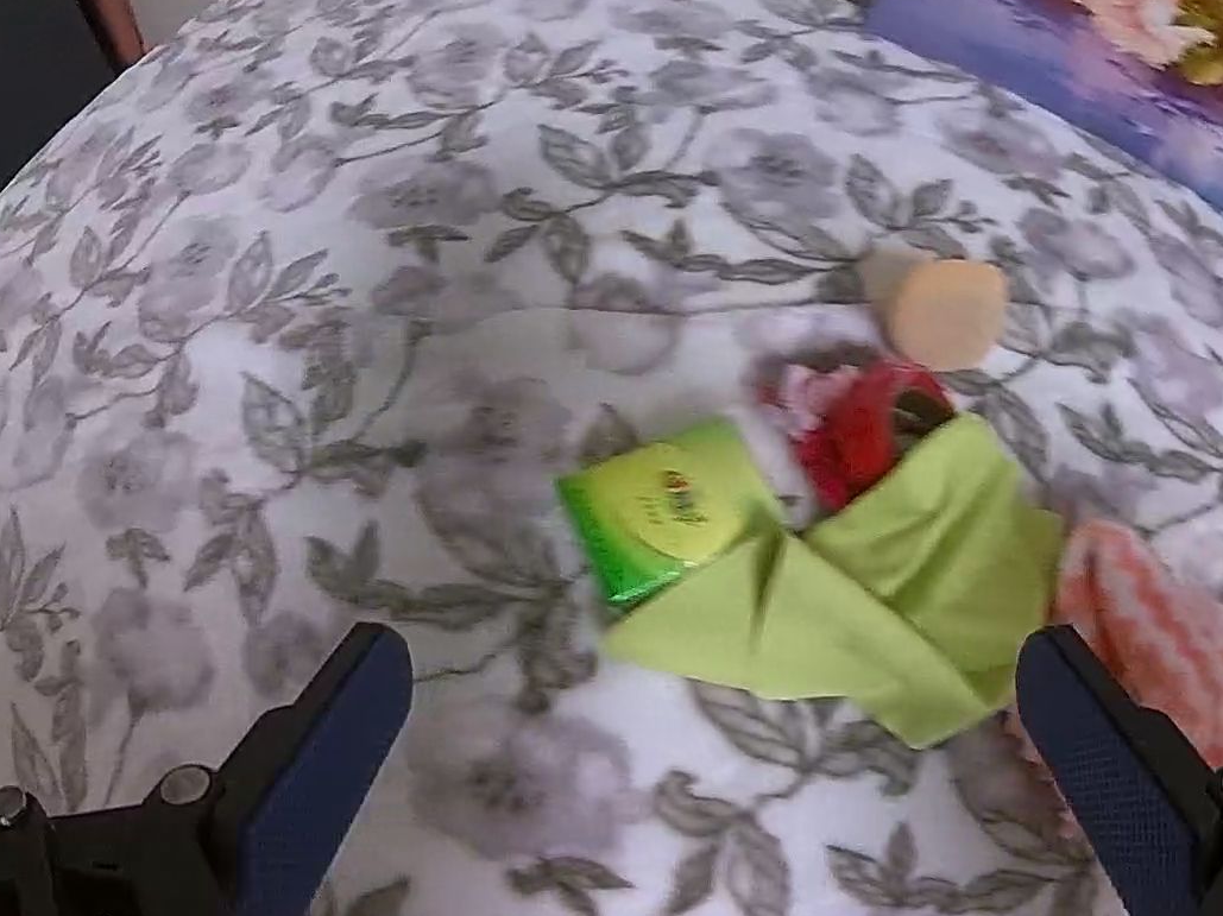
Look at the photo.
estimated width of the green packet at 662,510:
43 mm.
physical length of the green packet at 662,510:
61 mm.
